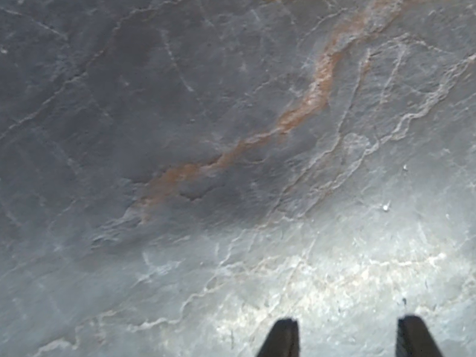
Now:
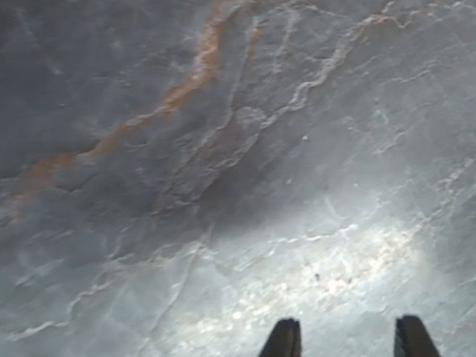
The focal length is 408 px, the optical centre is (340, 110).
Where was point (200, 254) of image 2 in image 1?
[300, 268]
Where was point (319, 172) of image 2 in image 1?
[414, 201]
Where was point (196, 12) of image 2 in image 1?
[315, 42]
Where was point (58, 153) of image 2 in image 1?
[184, 163]
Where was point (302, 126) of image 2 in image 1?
[403, 155]
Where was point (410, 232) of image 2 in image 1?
out of view
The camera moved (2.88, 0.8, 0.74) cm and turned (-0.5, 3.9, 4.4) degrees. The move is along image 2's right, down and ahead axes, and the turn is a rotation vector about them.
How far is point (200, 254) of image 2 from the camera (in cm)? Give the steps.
Same point in image 1: (300, 268)
Lens distortion: small, but non-square pixels can throw off triangulation
Estimated depth ≈ 14.6 cm
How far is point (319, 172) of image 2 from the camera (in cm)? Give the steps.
Same point in image 1: (414, 201)
Lens distortion: small, but non-square pixels can throw off triangulation
Estimated depth ≈ 15.5 cm
